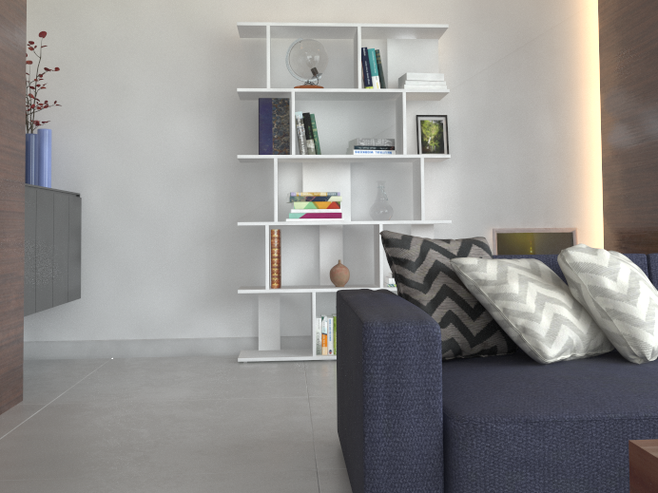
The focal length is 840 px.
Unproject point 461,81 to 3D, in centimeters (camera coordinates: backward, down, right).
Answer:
(-483, -97, 77)

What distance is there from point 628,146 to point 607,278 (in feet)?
7.31

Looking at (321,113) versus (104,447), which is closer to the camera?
(104,447)

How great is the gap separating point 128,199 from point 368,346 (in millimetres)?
3209

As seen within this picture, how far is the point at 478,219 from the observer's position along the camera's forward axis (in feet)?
15.9

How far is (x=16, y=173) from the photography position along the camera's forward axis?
3.47 metres

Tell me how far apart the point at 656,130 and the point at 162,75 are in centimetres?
268

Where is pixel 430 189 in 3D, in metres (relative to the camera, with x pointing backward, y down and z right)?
(-4.83, -0.33, 0.59)

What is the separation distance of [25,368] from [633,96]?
3.46 metres

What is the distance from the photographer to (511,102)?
4847 mm

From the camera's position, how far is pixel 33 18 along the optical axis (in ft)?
15.4

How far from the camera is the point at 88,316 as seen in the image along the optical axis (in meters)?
4.75

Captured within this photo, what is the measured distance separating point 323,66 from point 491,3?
3.68 ft

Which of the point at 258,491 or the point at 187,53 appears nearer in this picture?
the point at 258,491

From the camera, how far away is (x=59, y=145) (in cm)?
473

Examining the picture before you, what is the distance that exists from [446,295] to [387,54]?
264cm

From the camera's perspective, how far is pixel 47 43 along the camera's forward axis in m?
4.71

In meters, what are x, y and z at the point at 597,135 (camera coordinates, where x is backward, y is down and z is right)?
(-4.87, -0.66, 1.59)

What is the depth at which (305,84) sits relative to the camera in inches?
179

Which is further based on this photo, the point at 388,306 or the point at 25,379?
the point at 25,379

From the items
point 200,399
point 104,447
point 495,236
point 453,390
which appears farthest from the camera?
point 495,236

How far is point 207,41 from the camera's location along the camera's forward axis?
4754mm

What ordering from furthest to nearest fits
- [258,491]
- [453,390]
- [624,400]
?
[258,491] > [453,390] > [624,400]
